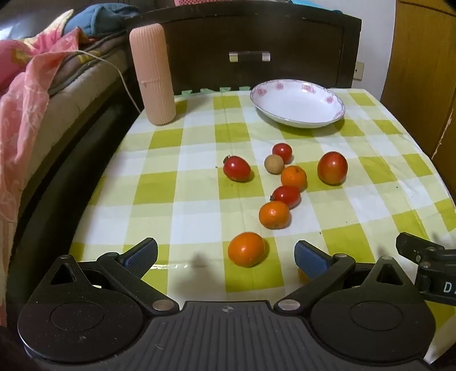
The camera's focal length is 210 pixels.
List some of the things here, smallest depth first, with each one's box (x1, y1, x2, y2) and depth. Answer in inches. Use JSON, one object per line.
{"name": "red tomato", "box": [270, 185, 301, 209], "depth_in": 9.1}
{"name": "red tomato", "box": [317, 152, 348, 186], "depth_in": 9.6}
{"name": "pink ribbed bottle", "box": [129, 24, 176, 125], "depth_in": 10.0}
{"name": "red tomato", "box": [223, 156, 251, 182], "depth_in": 10.2}
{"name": "red tomato", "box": [272, 143, 292, 164], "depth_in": 11.1}
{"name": "dark wooden headboard", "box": [127, 1, 361, 94], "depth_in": 15.3}
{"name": "white floral plate", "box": [250, 79, 345, 128], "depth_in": 15.5}

